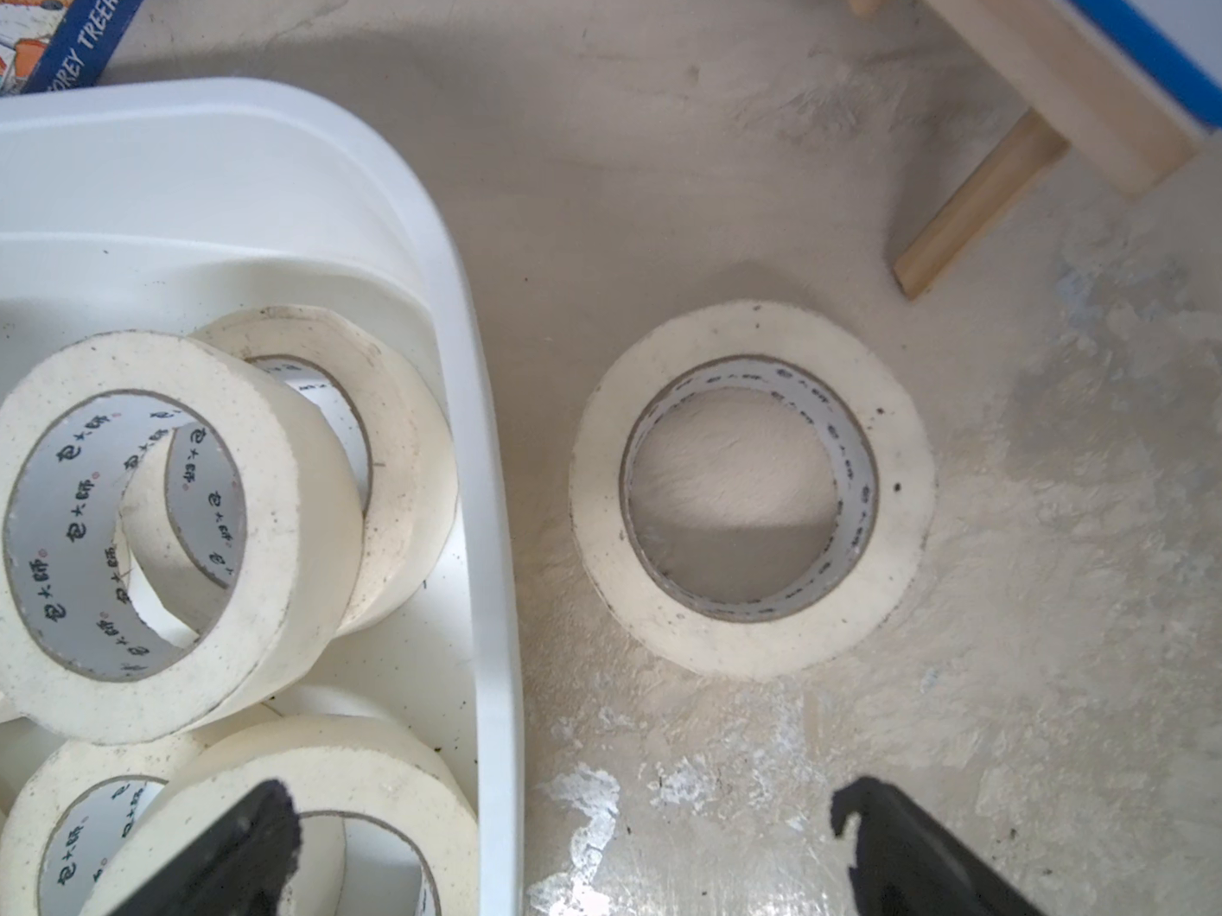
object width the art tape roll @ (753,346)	11.4 cm.
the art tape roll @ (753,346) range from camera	19.1 cm.
